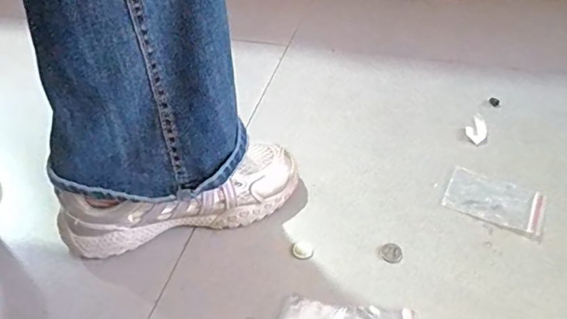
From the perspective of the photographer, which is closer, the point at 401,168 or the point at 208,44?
the point at 208,44

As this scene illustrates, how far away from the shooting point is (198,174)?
404 millimetres

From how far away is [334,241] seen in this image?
47.1cm

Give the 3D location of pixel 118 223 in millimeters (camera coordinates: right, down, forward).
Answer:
(-155, 60, 444)

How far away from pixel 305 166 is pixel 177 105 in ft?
0.657

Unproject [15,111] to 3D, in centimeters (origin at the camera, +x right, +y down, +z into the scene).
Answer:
(-41.7, -7.5, 73.6)

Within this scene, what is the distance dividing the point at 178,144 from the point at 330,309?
0.644ft

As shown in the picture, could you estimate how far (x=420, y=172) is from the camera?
1.711 feet

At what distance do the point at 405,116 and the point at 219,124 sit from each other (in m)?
0.293

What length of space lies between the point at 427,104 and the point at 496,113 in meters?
0.083

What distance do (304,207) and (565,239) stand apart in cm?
25.6

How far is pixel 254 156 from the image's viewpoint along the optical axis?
0.483 meters

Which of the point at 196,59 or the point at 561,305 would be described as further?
the point at 561,305

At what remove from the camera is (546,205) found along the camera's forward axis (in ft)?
1.573

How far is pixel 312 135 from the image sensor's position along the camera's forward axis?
0.575 metres

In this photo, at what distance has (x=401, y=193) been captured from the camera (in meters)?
0.506

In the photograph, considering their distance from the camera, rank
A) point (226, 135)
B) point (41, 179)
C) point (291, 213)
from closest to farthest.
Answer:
point (226, 135), point (291, 213), point (41, 179)

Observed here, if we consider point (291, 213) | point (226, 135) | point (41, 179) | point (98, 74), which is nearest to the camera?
point (98, 74)

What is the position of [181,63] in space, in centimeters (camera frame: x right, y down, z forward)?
(-7.7, -7.3, 35.7)

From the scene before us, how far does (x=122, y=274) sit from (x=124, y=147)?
0.476ft

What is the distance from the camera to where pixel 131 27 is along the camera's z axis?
32.5 cm

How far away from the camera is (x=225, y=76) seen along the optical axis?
37.4cm

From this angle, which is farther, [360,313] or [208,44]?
[360,313]
